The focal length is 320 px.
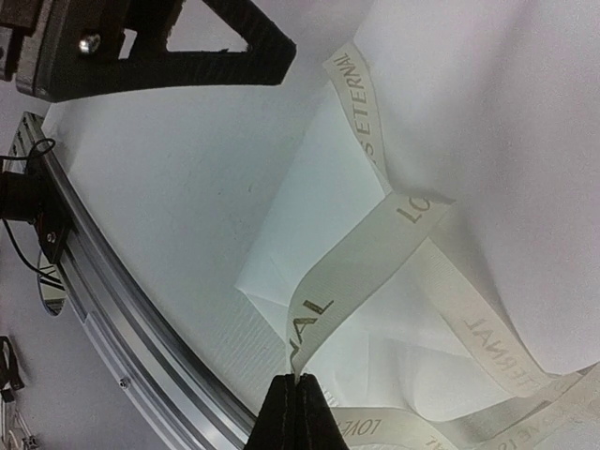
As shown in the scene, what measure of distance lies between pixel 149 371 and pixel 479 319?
0.858ft

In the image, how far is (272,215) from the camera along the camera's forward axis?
0.21 metres

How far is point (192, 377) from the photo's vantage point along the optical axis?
0.23 metres

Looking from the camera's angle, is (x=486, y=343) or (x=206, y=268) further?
(x=206, y=268)

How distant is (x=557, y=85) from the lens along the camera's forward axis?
11.2cm

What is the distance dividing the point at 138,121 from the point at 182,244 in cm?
14.5

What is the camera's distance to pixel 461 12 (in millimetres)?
145

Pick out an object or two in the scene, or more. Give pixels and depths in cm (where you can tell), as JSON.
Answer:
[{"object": "white paper", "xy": [487, 112], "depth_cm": 13.7}, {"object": "ribbon", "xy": [367, 246]}]

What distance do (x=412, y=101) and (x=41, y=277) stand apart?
469mm

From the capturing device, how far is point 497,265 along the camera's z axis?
13.5 centimetres

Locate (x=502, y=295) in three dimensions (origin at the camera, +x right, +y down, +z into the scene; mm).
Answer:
(103, 35, 134)

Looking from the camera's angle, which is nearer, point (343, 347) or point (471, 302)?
point (471, 302)

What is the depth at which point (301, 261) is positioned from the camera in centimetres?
20.8

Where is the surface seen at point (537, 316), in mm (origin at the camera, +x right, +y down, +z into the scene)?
(120, 45, 123)

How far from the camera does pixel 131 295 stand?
0.27 meters

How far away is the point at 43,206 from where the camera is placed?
0.33 meters

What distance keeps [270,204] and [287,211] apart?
0.02 meters

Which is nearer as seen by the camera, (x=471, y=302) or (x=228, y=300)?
(x=471, y=302)
